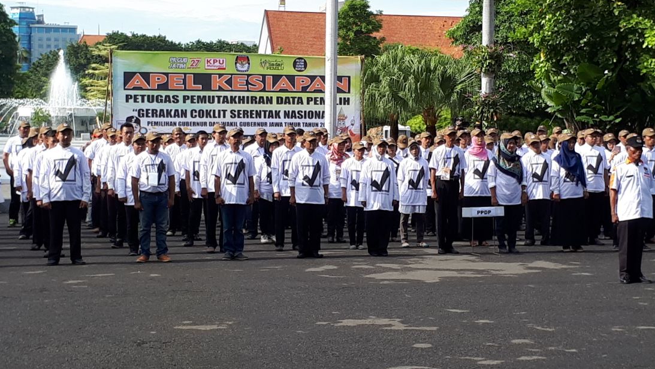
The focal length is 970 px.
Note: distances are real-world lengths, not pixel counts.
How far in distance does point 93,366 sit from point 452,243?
9270 millimetres

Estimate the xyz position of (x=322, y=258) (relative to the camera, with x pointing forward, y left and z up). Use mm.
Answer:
(15086, 84, -1152)

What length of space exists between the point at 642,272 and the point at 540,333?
5.19 m

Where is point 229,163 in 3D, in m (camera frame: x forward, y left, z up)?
(14.95, 1.50, 0.32)

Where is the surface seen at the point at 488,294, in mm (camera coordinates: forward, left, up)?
(11353, -1873, -1275)

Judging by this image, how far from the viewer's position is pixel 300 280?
12.4 meters

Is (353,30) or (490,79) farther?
(353,30)

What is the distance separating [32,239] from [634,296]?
32.3 feet

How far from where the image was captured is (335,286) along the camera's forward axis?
1194cm

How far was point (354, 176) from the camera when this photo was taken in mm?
16764

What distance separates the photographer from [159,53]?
22661 mm

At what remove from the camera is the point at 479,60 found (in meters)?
26.5

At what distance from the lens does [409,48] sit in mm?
52366

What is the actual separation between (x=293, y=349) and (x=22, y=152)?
10066 mm

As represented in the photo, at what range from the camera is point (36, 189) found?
15.5 meters

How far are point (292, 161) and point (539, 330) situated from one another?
716 cm

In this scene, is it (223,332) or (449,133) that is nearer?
(223,332)

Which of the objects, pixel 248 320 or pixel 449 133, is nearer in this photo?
pixel 248 320

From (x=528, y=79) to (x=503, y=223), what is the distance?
62.8 feet

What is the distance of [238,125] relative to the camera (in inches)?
924

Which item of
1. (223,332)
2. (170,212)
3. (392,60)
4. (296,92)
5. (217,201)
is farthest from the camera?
(392,60)

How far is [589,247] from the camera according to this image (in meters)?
16.9

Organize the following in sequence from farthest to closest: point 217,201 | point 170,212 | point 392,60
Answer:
1. point 392,60
2. point 170,212
3. point 217,201
